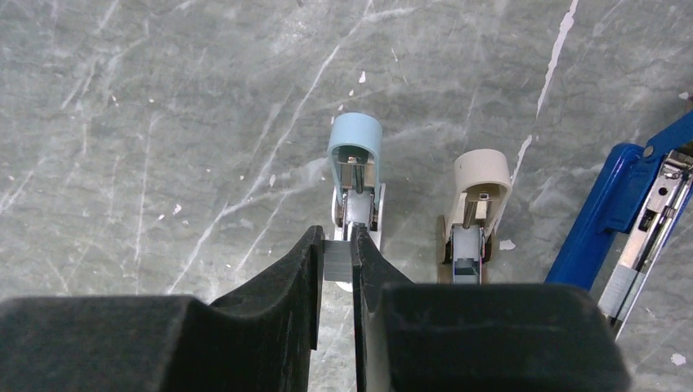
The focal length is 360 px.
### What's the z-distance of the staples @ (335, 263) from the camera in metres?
about 0.156 m

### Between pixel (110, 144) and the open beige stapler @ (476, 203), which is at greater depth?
pixel (110, 144)

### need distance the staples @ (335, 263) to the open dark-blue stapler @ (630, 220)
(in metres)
about 0.143 m

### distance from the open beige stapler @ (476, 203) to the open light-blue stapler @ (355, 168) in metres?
about 0.055 m

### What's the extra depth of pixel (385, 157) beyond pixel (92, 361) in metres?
about 0.181 m

